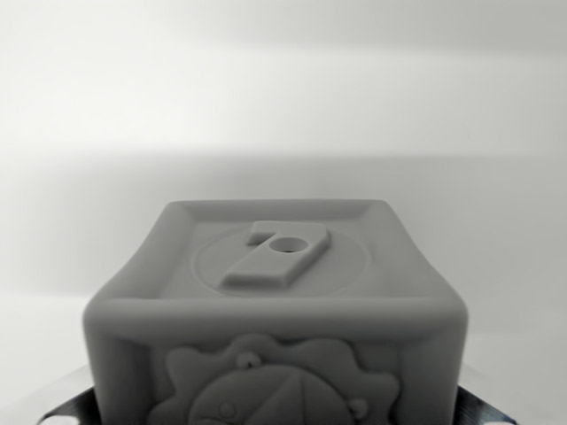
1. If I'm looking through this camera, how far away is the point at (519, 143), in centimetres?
Estimated at 12.6 centimetres.
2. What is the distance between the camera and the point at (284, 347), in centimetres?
6.9 centimetres from the camera.
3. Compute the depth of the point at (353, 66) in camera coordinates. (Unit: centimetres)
12.1 centimetres from the camera.
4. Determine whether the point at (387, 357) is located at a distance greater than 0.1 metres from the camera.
Nope.
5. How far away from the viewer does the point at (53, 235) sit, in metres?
It's roughly 0.135 metres from the lens.
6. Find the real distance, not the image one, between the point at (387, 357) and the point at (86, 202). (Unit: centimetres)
Around 10.0 centimetres, point to point.
